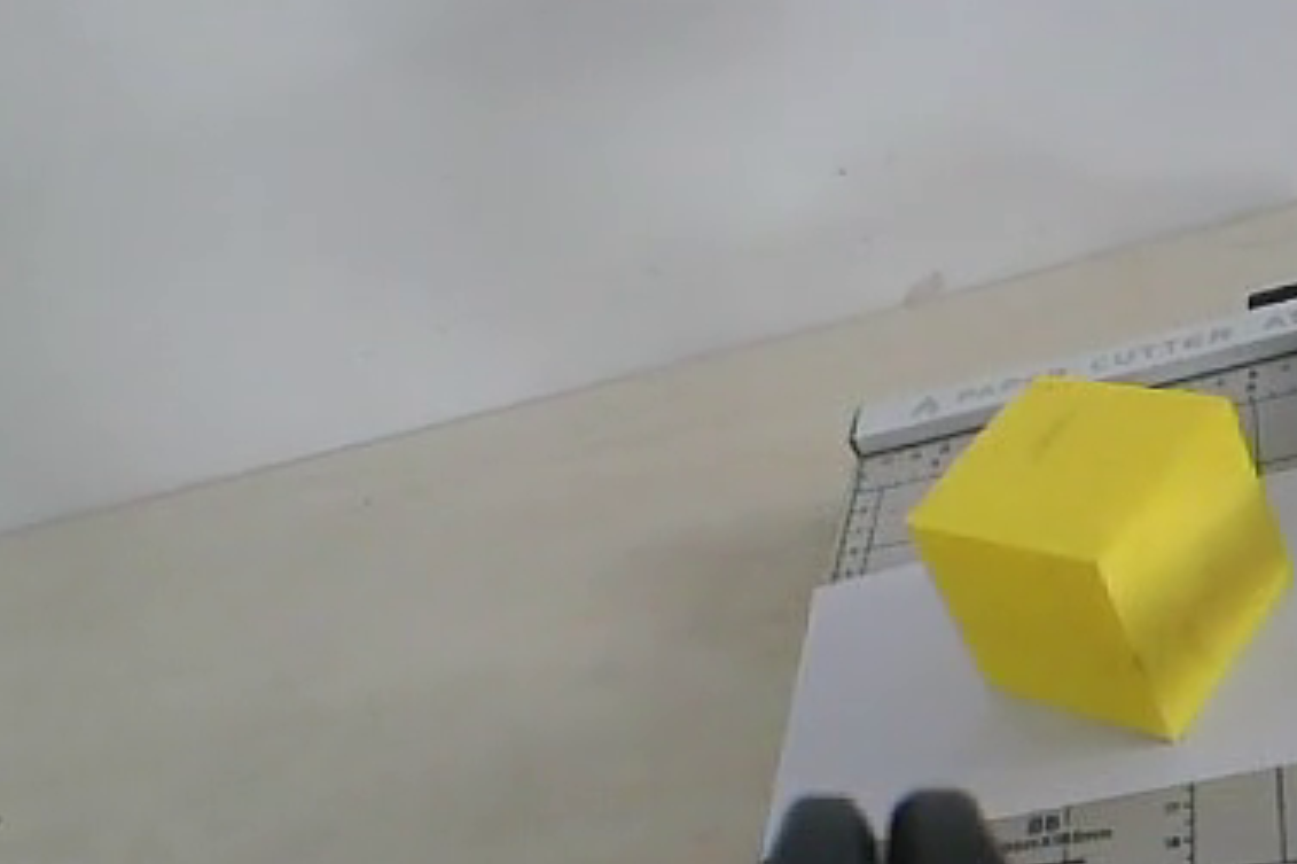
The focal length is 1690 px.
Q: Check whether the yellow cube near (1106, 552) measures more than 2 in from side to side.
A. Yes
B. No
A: A
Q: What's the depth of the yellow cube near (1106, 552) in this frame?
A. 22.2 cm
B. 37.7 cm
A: B
